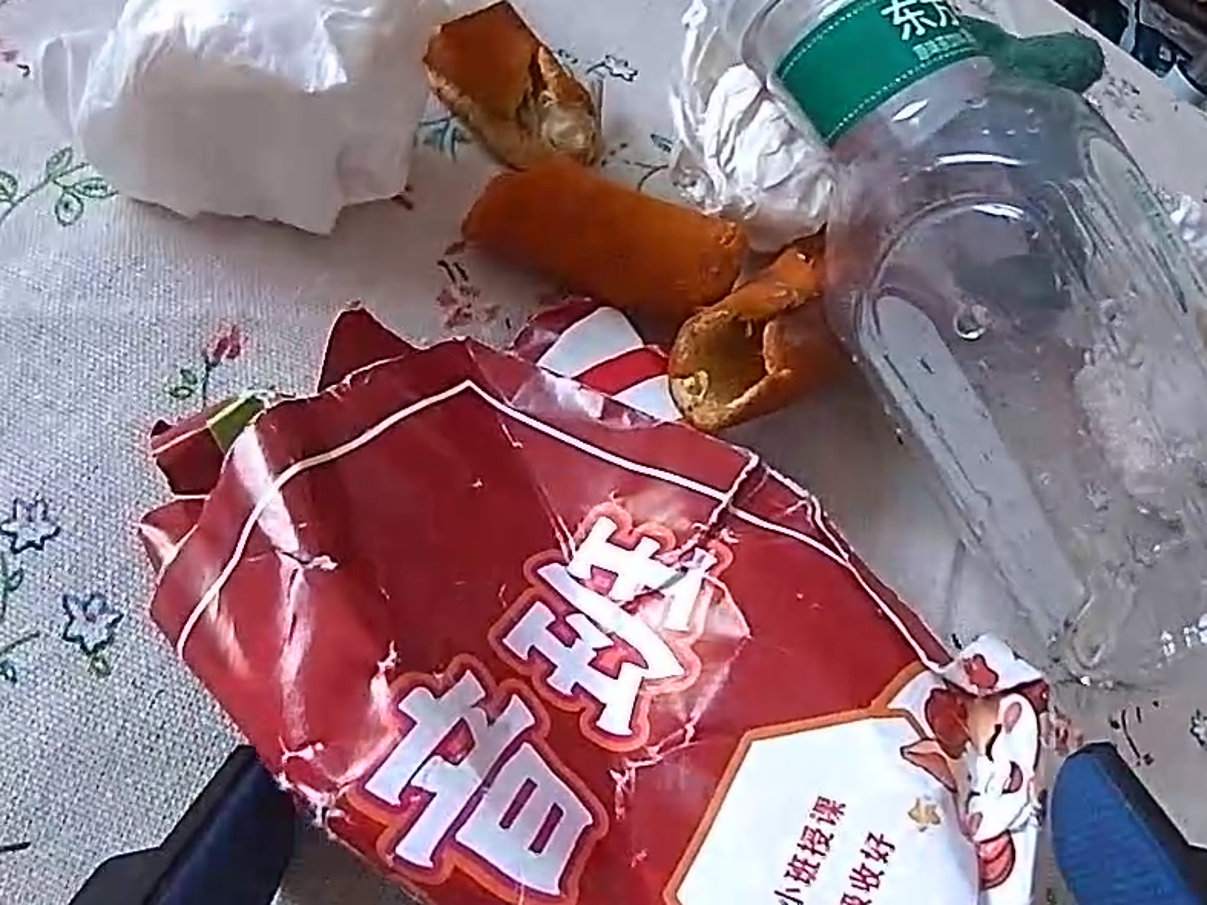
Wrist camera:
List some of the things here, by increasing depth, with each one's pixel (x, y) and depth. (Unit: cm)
orange peel piece: [758, 350]; 15.6 cm
orange peel piece: [624, 247]; 16.5 cm

